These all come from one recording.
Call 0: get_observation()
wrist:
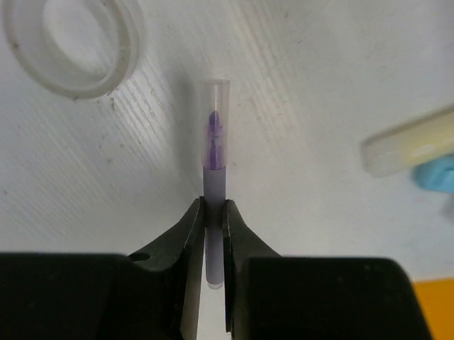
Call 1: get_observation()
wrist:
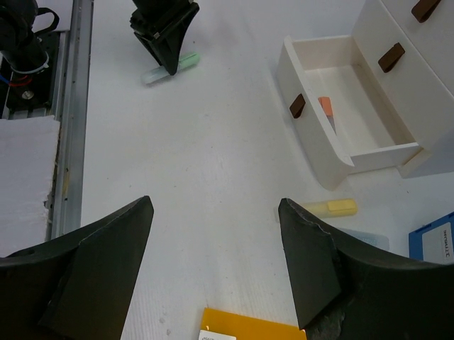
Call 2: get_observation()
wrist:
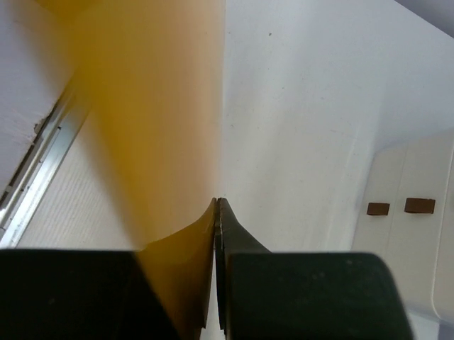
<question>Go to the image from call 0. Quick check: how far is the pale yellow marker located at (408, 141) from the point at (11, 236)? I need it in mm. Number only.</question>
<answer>252</answer>
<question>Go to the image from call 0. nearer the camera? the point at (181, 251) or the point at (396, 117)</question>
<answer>point at (181, 251)</answer>
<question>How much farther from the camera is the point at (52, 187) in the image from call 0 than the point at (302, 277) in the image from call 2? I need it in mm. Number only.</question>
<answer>129</answer>
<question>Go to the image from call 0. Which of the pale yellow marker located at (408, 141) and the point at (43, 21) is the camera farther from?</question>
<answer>pale yellow marker located at (408, 141)</answer>
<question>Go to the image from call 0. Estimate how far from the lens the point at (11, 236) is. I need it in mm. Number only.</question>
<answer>175</answer>
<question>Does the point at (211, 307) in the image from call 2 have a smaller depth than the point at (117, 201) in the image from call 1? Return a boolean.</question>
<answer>true</answer>
